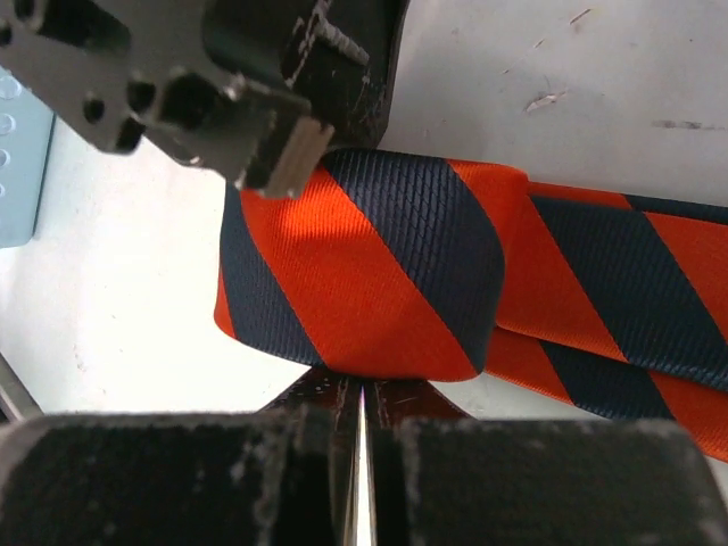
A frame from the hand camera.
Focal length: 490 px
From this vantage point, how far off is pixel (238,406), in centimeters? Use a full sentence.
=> The scene depth at pixel (238,406) is 18.4 cm.
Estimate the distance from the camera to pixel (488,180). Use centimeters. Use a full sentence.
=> The z-distance from the camera to pixel (488,180) is 9.5 cm.
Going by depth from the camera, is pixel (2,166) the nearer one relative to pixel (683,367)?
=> no
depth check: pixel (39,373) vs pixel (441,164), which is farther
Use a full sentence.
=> Checking pixel (39,373) against pixel (441,164), the farther from the camera turns out to be pixel (39,373).
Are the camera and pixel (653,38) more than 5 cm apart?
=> yes
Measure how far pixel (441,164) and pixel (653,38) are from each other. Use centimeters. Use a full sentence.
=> The estimated distance from pixel (653,38) to pixel (441,164) is 6.3 cm.
